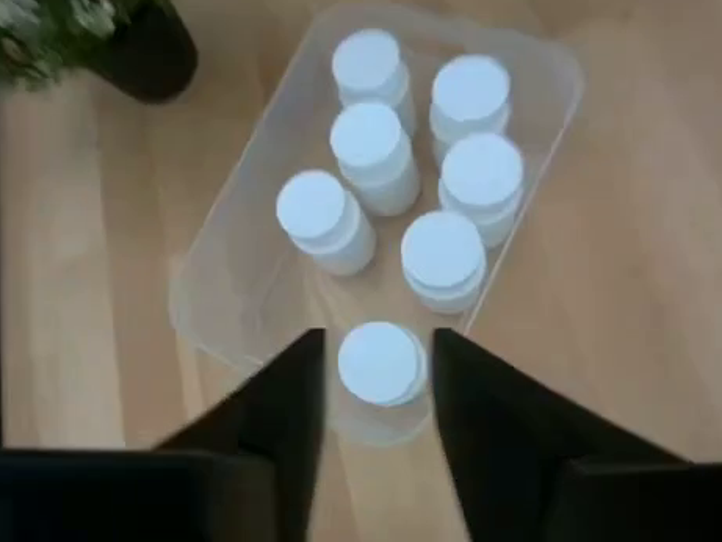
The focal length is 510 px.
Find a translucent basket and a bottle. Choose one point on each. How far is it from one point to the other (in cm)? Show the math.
Translucent basket: pixel (252, 293), depth ~ 32.6 cm
Bottle: pixel (370, 143), depth ~ 25.1 cm
Gap across the image ~ 10.4 cm
Depth gap = 32.6 - 25.1 = 7.5 cm
Straight-line distance = sqrt(gap across the image**2 + depth gap**2) = sqrt(10.4**2 + 7.5**2) = 12.8 cm
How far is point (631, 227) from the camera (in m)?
0.273
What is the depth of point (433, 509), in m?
0.266
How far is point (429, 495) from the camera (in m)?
0.268
